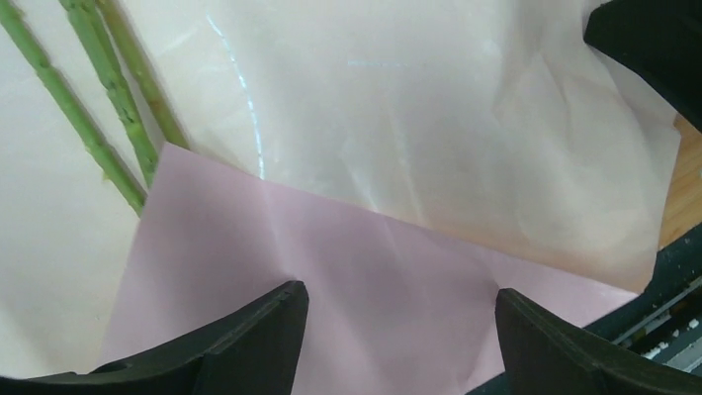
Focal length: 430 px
Input: How big is the gap between the gripper tips and the paper at (x=237, y=233), in inches?
Output: about 2.3 inches
Input: Figure out whether the stem at (x=59, y=91) lies left or right of the hand.
Output: left
Input: How far past the fingertips, in the pointing direction, is the stem at (x=59, y=91), in inches?
Output: about 1.4 inches
